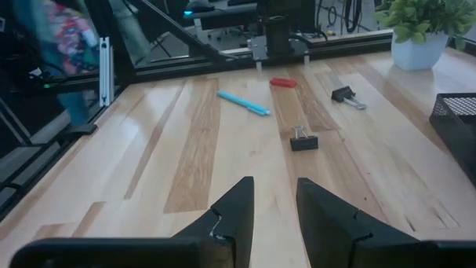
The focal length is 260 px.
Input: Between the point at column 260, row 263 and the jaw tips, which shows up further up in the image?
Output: The jaw tips
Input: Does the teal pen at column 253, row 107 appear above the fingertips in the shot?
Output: Yes
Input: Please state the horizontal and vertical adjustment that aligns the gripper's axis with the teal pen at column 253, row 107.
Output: Left: 0.9 cm; down: 3.7 cm
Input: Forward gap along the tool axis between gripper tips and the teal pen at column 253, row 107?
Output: 31.2 cm
